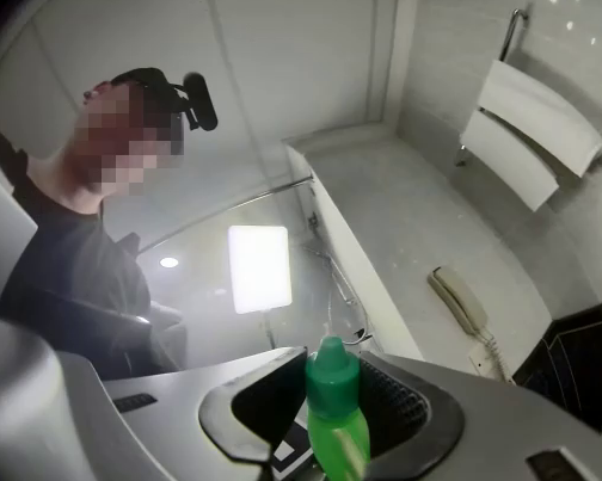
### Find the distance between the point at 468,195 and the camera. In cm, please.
57.2 cm

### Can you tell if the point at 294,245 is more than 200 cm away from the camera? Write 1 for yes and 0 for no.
0

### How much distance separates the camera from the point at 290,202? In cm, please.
122.4 cm

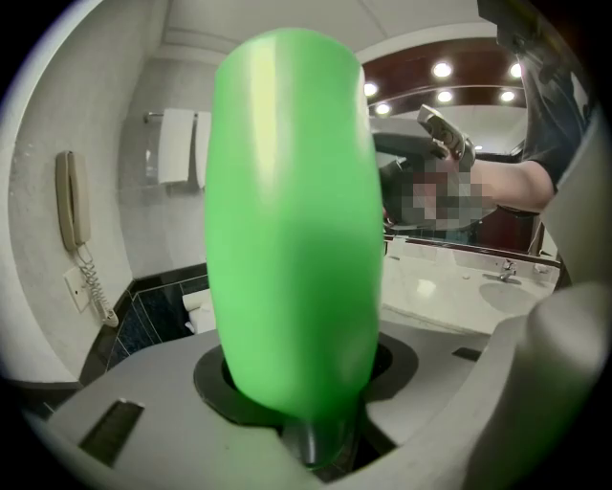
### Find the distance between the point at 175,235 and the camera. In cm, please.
54.5 cm

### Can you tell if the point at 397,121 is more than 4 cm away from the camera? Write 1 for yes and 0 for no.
1

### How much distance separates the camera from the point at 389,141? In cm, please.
9.7 cm

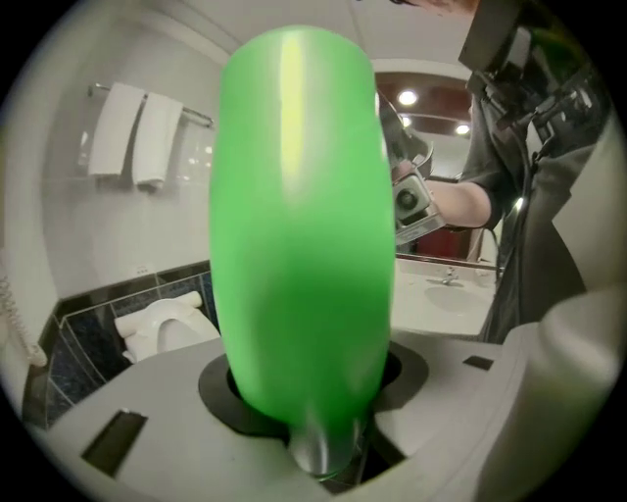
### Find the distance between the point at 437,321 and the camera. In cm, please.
43.8 cm

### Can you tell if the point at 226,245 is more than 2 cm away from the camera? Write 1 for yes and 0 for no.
1

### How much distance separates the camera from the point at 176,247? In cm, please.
55.6 cm

